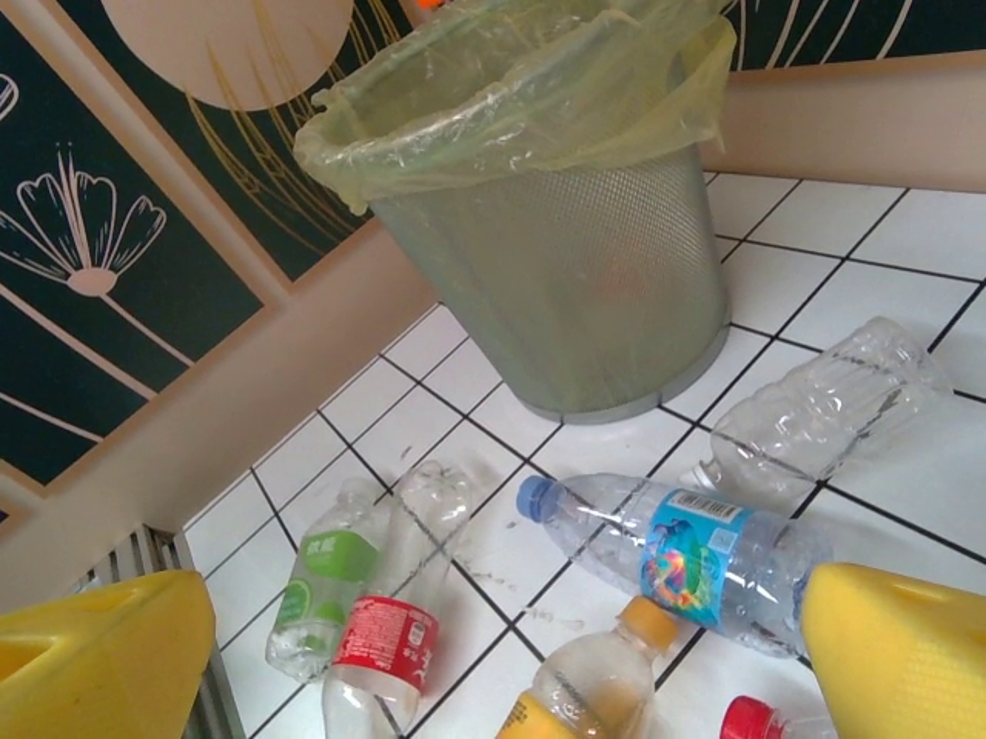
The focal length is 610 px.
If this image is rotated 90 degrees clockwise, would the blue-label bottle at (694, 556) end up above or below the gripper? below
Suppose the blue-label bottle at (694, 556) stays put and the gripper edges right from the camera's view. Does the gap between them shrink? yes
